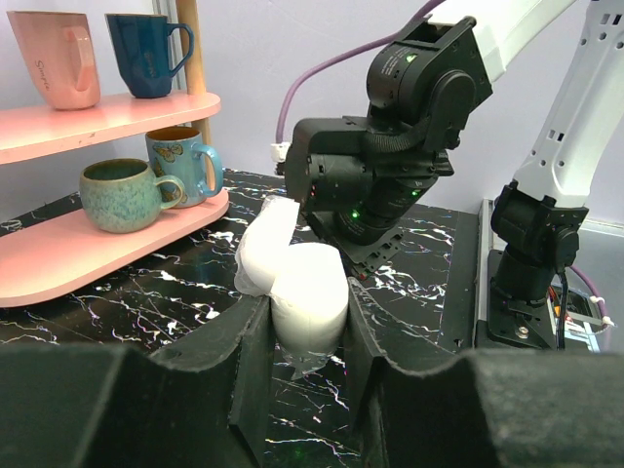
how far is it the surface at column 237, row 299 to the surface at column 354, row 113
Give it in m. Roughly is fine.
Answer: about 0.48 metres
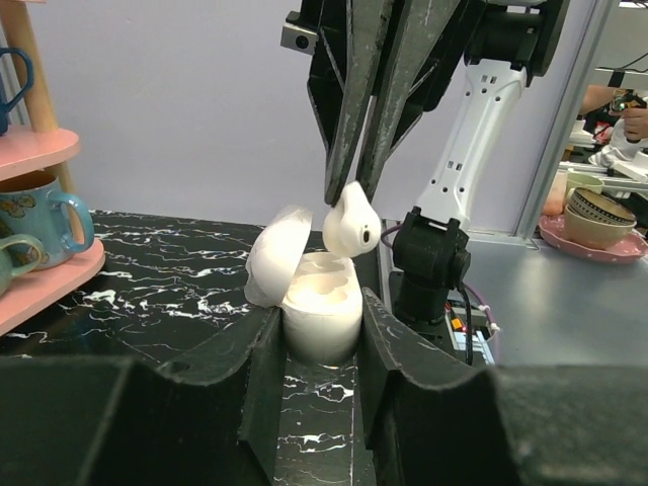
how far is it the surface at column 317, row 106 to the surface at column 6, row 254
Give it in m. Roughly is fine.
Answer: about 0.49 metres
